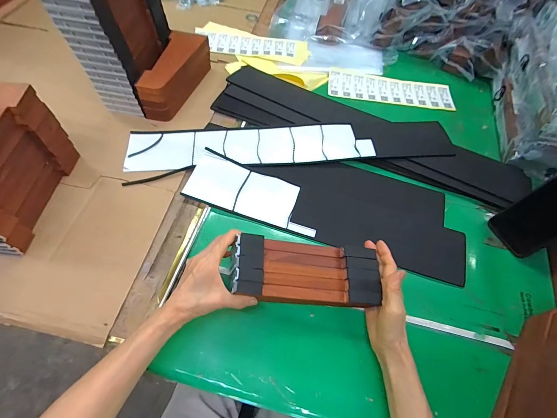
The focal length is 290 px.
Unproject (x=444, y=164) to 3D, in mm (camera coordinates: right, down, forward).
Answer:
(316, -85, 546)

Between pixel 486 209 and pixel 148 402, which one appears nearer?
pixel 486 209

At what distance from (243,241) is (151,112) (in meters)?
0.382

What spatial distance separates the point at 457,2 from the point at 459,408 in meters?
0.817

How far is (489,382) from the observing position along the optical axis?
392 millimetres

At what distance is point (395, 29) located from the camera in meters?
0.730

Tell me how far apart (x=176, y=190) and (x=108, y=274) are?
17.3cm

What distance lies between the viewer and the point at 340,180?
1.751 ft

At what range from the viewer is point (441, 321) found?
0.433 metres

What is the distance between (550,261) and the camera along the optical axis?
476mm

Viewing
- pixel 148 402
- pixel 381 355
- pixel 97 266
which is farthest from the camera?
pixel 148 402

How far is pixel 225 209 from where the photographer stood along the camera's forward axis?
0.503 m

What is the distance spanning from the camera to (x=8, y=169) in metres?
0.407

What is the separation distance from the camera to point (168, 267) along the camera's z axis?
17.69 inches

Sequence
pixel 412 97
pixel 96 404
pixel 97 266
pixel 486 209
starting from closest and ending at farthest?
pixel 96 404 → pixel 97 266 → pixel 486 209 → pixel 412 97

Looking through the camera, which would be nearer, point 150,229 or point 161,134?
point 150,229

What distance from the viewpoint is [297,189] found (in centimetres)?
52.3

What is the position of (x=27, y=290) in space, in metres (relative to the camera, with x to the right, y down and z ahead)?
(-0.363, 0.118, 0.417)

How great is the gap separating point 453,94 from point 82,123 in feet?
2.832

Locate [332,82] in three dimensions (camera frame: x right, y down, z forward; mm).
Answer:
(134, -312, 707)

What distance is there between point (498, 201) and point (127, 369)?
60.0 centimetres

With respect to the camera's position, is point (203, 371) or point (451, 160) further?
point (451, 160)

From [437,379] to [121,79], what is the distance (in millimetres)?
713
